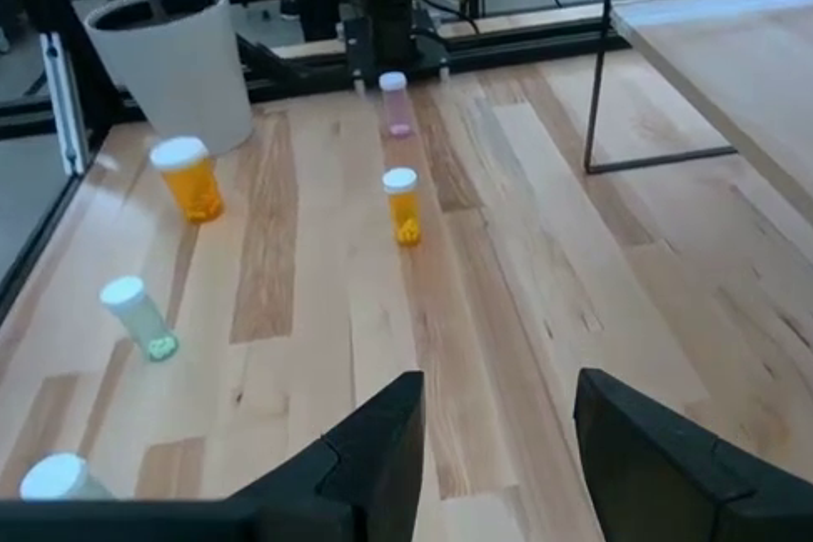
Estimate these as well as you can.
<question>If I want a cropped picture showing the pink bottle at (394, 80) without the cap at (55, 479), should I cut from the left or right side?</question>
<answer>Left</answer>
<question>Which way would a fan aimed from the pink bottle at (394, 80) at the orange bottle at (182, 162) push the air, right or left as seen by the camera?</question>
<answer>Left</answer>
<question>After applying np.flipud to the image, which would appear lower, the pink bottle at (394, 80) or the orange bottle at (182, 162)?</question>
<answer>The pink bottle</answer>
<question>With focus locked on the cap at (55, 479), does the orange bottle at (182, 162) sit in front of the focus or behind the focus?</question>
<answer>Behind the focus</answer>
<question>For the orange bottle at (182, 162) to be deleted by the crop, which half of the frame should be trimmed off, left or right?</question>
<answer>Left</answer>
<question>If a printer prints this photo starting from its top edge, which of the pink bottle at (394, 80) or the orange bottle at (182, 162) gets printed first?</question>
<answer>The pink bottle</answer>
